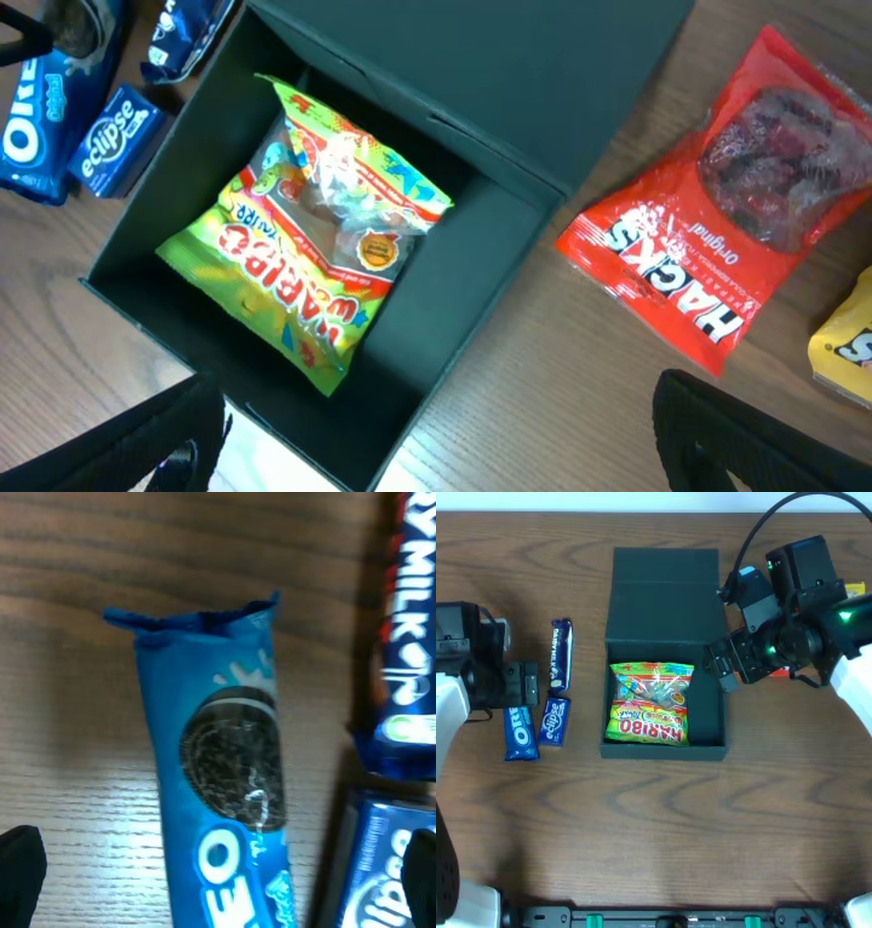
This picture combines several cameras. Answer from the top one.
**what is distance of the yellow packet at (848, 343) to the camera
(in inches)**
Close to 9 inches.

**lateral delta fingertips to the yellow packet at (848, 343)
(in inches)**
9 inches right, more or less.

